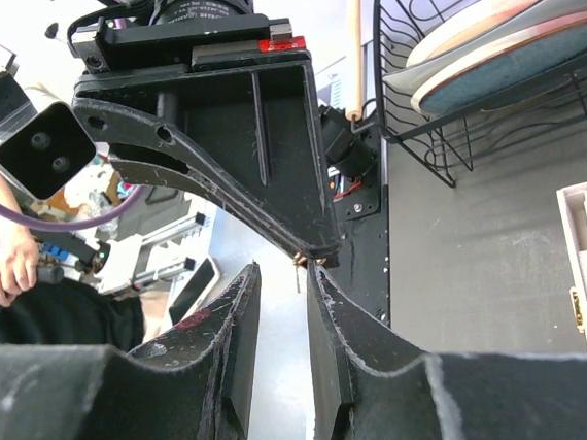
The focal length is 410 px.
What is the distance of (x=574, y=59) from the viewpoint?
347 millimetres

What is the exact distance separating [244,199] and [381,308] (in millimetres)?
447

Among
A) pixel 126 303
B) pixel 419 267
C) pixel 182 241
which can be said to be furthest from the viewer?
pixel 126 303

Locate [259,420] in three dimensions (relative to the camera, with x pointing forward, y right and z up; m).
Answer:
(0.624, -0.053, -0.311)

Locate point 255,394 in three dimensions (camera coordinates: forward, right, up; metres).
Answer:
(0.649, -0.061, -0.280)

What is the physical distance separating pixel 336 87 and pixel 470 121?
13.45 inches

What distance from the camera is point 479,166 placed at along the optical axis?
1.779 feet

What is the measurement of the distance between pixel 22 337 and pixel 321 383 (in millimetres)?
995

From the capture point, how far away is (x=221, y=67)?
166mm

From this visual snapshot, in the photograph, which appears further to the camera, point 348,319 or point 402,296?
point 402,296

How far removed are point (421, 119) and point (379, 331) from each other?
0.609 m

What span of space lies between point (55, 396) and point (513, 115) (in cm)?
60.9

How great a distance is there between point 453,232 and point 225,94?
0.437 m

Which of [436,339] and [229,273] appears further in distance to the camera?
[229,273]

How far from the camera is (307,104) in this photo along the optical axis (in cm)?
17.0

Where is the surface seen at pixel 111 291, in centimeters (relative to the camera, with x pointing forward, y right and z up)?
(109.6, -49.5, -19.4)

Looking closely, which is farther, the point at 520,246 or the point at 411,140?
the point at 411,140

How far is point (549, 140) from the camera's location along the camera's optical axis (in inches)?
19.27

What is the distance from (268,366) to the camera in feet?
2.156

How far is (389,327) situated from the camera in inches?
21.32

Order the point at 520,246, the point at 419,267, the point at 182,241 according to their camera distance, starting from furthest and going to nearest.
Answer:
the point at 182,241 > the point at 419,267 > the point at 520,246

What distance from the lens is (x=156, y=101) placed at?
171 mm

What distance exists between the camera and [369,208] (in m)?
0.641
